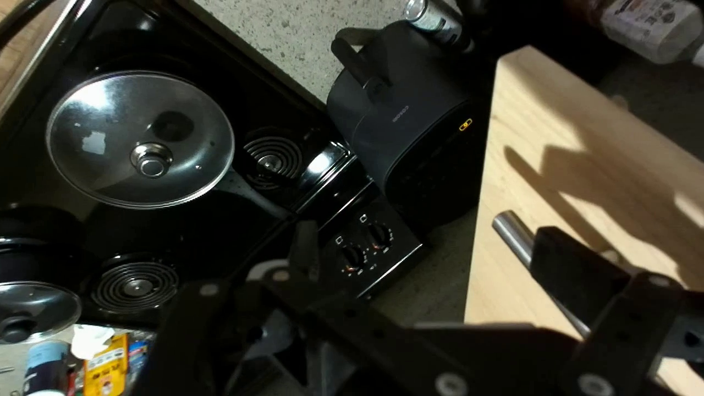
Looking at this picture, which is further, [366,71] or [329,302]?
[366,71]

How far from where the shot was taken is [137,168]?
0.616 meters

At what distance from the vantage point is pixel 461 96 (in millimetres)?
655

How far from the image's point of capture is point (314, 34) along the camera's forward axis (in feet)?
2.501

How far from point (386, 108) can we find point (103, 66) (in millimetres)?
453

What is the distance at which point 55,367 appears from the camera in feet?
3.334

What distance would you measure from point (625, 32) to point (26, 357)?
56.82 inches

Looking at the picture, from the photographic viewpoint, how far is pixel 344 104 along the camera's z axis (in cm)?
80.5

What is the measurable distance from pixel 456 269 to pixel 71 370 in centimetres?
106.0

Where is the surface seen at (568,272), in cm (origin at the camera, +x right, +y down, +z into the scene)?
(7.3, 2.5, 13.8)

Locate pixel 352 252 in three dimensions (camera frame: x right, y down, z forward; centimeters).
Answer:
(-0.4, 11.3, 84.1)

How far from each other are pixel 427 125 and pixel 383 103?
0.110 m

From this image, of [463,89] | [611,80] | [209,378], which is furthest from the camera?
[611,80]

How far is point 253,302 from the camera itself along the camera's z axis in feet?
0.364

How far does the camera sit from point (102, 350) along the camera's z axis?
1085mm

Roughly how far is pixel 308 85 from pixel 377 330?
79.5 centimetres

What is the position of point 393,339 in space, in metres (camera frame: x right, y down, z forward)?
(0.008, 0.029, 0.083)

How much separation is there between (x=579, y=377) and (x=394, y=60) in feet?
2.412

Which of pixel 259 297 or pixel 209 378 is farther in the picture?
pixel 259 297

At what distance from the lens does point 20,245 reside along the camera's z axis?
2.471 ft

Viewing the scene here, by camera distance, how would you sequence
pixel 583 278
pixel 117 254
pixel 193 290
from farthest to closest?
pixel 117 254, pixel 583 278, pixel 193 290

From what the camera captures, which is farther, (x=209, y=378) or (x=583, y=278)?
(x=583, y=278)

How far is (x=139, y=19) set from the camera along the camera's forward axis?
0.592m
